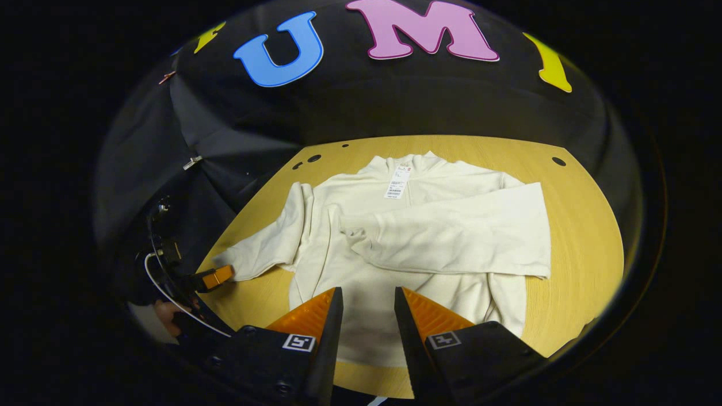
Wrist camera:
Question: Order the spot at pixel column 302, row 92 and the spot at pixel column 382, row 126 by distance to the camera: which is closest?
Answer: I'd say the spot at pixel column 302, row 92.

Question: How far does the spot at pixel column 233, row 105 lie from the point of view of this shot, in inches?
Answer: It's about 20.1 in away.

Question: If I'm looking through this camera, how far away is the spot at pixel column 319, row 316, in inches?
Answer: Looks like 3.7 in.

